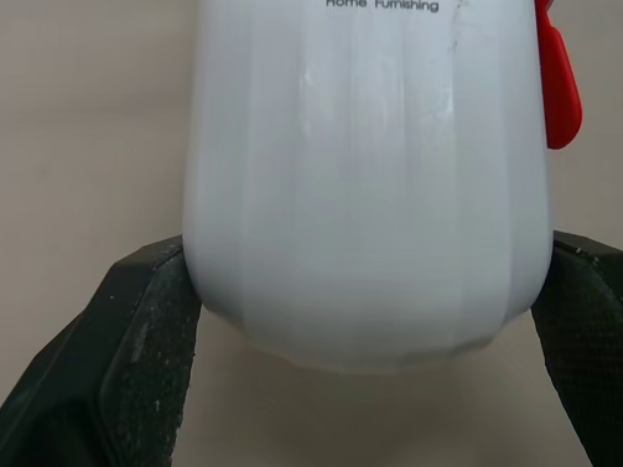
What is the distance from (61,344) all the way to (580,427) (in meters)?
0.08

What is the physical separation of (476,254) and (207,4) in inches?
2.45

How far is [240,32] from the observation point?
7.9 centimetres

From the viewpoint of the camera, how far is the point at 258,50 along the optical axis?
3.06 inches

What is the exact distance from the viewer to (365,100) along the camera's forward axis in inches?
2.92

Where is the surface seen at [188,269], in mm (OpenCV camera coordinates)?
(-20, 6, 80)

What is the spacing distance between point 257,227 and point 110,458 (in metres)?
0.03

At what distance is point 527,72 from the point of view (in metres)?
0.08

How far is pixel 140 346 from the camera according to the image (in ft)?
0.22

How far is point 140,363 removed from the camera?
0.07 meters

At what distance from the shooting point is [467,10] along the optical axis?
3.09 inches

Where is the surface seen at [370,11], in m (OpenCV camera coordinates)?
(0.010, -0.036, 0.078)

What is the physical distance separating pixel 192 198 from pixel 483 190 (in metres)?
0.04

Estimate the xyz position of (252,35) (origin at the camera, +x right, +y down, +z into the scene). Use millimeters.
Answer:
(-10, -32, 79)

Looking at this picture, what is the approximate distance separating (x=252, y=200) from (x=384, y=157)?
0.068 feet

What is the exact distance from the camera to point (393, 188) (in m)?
0.07

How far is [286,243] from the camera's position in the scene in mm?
71

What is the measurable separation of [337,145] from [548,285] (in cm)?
4.6
